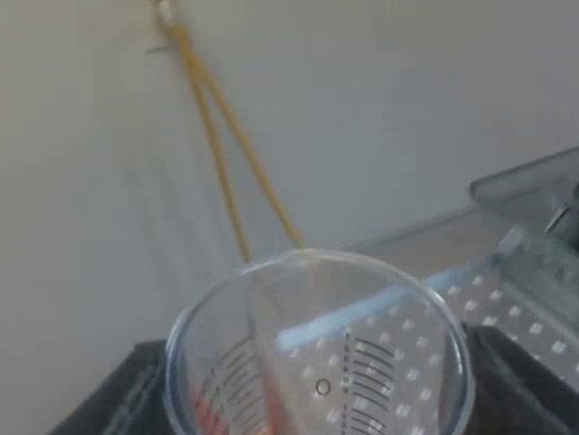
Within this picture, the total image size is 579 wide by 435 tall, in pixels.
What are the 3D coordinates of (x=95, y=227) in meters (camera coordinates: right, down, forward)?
(-0.308, 0.016, 1.026)

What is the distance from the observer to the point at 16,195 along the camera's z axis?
970 millimetres

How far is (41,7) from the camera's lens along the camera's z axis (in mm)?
889

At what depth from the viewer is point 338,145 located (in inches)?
43.23

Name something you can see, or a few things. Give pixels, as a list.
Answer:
- measuring glass (365, 317)

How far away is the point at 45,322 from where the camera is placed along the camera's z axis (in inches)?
40.93

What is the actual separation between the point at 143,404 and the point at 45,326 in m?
1.028

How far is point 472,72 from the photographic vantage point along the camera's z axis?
1078 millimetres

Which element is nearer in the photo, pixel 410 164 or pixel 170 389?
pixel 170 389

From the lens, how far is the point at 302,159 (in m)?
1.091

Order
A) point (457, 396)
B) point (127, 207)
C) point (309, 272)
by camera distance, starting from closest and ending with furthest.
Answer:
point (457, 396)
point (309, 272)
point (127, 207)

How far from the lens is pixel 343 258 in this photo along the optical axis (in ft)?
0.452

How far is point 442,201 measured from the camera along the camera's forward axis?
1148 mm

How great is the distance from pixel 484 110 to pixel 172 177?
0.542 m

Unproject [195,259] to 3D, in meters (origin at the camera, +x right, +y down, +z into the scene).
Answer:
(-0.160, 0.072, 1.095)

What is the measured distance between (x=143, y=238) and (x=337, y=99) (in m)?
0.393

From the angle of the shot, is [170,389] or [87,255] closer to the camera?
[170,389]

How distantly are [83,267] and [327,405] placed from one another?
3.116ft
